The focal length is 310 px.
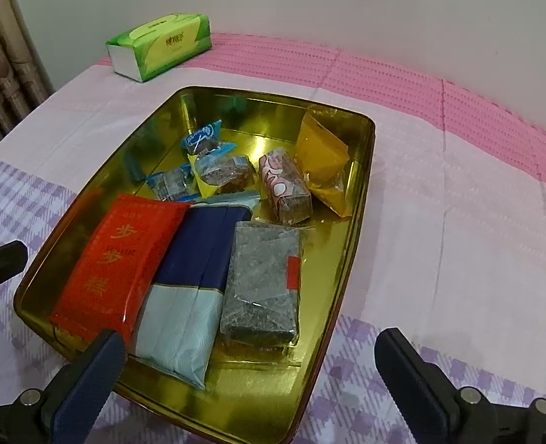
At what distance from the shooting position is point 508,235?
0.218 meters

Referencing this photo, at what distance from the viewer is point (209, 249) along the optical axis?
177mm

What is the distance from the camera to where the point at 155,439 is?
131mm

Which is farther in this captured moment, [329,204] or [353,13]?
[353,13]

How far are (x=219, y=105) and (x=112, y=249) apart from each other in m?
0.161

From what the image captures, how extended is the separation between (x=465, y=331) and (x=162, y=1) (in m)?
0.658

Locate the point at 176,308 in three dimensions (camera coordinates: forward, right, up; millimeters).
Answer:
(157, -53, -47)

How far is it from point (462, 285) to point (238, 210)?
0.170m

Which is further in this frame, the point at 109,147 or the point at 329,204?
the point at 109,147

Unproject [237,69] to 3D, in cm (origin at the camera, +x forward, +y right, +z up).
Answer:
(37.6, -4.4, 20.5)

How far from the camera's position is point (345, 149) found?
0.198 meters

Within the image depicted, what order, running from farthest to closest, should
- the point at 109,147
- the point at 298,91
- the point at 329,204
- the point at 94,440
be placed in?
1. the point at 298,91
2. the point at 109,147
3. the point at 329,204
4. the point at 94,440

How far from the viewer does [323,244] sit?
20.9 cm

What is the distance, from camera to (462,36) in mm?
311

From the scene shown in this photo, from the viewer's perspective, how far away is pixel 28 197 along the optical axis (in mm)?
243

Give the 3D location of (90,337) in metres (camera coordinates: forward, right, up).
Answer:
(0.137, -0.099, -0.062)

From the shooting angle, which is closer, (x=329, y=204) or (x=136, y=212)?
(x=136, y=212)

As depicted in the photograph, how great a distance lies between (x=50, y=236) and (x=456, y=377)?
0.276m

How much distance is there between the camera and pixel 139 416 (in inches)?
5.45

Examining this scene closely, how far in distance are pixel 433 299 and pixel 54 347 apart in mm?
241

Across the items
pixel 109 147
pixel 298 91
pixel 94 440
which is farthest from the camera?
pixel 298 91

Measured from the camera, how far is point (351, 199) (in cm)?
22.8

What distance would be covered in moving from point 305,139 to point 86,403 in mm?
211
